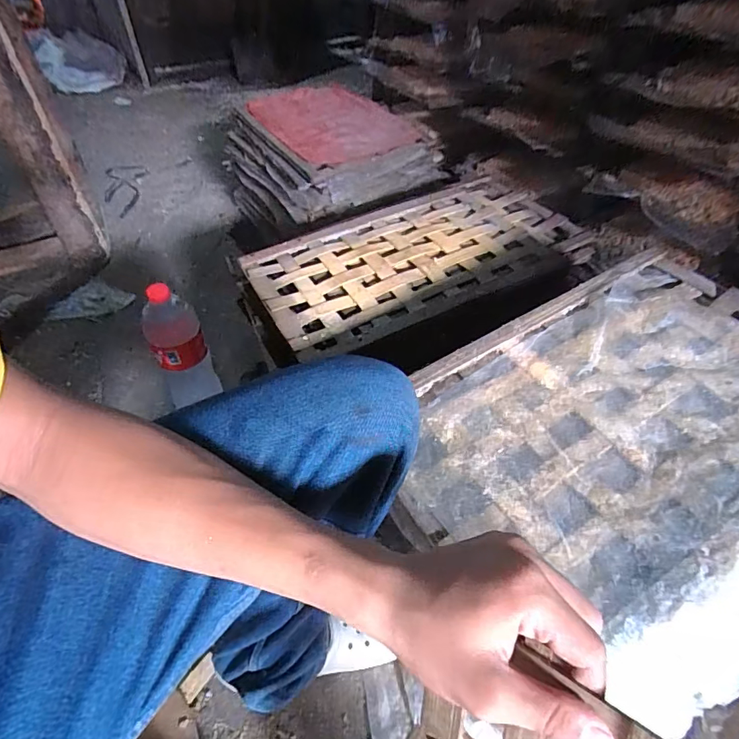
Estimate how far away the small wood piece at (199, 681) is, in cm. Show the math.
Endpoints: (210, 653), (188, 704)
Actual size ≈ 7.5 cm
Size in pixels = √((210 − 188)² + (704 − 653)²) = 56 px
Focal length ≈ 460 px
Depth = focal length × actual size / size in pixels = 460 × 7.5 / 56 = 61.6 cm
